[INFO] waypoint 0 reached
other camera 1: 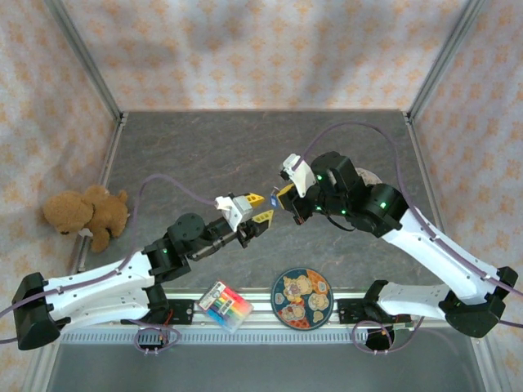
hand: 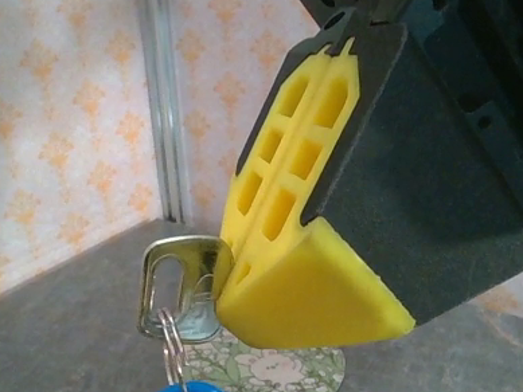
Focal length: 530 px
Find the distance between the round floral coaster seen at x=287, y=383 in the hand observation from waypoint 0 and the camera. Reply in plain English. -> The round floral coaster seen at x=287, y=383 in the hand observation from waypoint 0 sits about 52.0 cm away.
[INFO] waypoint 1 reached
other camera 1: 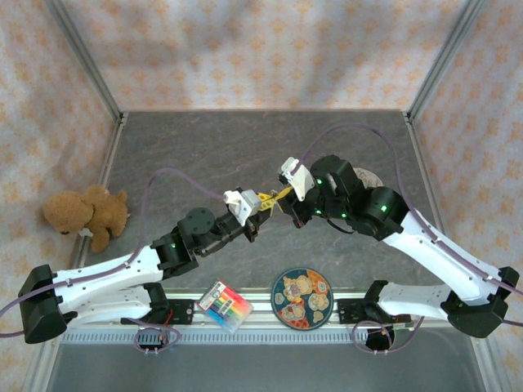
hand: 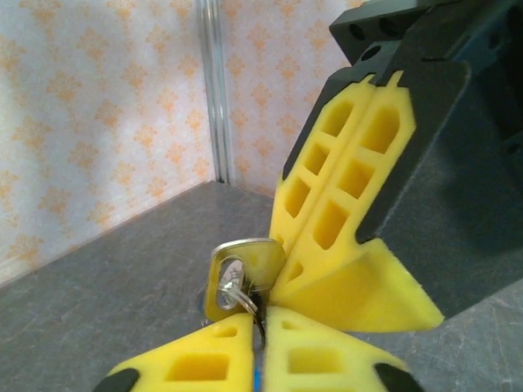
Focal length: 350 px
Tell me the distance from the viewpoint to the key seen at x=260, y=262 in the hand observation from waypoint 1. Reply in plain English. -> 9.0 cm or so.
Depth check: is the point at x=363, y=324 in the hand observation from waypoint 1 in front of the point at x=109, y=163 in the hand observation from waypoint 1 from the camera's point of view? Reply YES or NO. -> YES
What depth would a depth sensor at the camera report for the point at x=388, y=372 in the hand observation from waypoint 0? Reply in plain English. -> It's about 53.6 cm away.
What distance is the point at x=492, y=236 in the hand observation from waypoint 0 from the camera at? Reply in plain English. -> That's 10.7 cm.
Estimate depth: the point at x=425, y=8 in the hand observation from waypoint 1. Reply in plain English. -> It's about 8.6 cm away.
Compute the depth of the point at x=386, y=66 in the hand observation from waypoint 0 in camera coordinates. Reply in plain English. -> 9.2 cm, roughly.
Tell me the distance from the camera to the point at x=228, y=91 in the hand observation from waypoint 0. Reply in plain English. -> It's 84.1 cm away.
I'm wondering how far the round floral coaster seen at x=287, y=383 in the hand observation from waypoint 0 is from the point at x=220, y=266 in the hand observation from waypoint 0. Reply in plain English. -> About 44.1 cm apart.
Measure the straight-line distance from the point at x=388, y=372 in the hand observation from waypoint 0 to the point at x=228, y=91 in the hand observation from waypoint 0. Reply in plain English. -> Around 49.6 cm.
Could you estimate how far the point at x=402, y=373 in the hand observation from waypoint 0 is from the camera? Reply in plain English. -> Somewhere near 53.4 cm.
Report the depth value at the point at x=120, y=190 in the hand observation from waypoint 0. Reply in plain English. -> It's roughly 87.6 cm from the lens.
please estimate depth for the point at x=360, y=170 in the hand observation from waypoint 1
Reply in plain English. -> The point at x=360, y=170 in the hand observation from waypoint 1 sits about 8.2 cm away.
